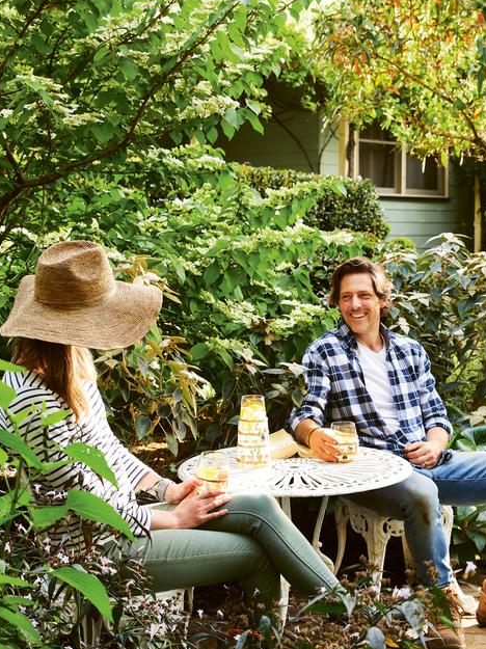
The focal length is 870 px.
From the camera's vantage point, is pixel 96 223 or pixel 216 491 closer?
pixel 216 491

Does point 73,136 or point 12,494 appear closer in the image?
point 12,494

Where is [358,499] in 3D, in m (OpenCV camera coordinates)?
(0.51, 0.77, 3.84)

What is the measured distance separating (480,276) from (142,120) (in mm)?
2519

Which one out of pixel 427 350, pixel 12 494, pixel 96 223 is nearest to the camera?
pixel 12 494

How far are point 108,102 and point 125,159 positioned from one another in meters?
0.34

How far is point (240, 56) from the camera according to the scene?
11.1 feet

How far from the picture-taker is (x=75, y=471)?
2603 mm

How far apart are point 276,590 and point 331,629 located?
3.67 feet

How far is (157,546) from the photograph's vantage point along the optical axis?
2.80 m

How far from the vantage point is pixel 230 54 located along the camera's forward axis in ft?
10.6

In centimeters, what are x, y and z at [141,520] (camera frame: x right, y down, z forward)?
(-32, 62, 283)

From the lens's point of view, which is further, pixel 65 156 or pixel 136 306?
pixel 65 156

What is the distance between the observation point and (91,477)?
2.62 metres

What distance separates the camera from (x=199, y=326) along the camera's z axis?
427 centimetres

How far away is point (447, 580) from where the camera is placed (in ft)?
12.0

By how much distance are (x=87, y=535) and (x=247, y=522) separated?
1.16m

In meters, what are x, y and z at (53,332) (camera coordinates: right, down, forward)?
(-0.59, 0.03, 2.76)

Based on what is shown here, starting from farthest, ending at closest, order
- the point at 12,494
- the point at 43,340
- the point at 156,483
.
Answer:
the point at 156,483 → the point at 43,340 → the point at 12,494

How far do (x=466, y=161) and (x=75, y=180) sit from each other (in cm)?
1086

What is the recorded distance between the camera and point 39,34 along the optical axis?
11.3 ft

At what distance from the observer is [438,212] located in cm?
1403

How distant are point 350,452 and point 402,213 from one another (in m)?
10.5
